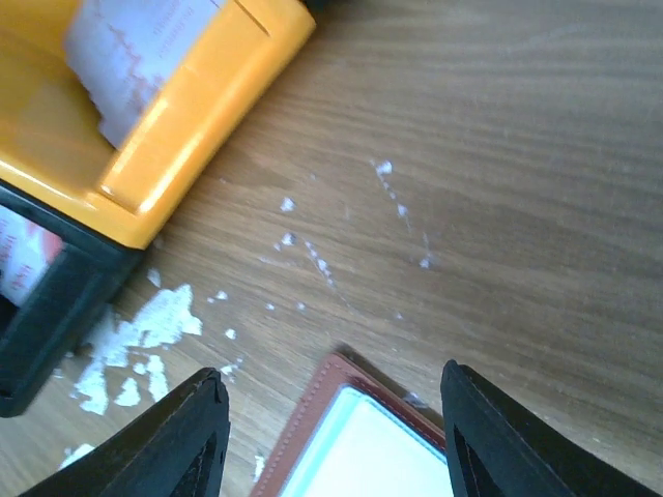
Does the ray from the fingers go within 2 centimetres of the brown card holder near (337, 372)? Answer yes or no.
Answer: No.
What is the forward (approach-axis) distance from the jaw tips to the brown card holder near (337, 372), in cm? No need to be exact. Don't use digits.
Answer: Four centimetres.
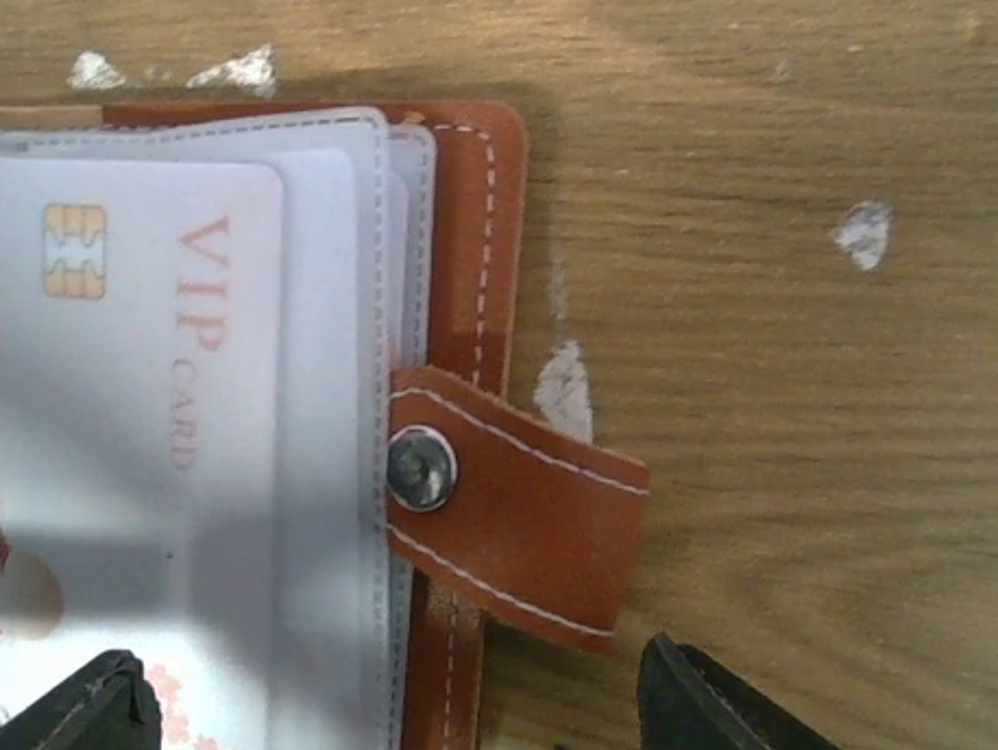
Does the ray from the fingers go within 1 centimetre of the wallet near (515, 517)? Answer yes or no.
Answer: No.
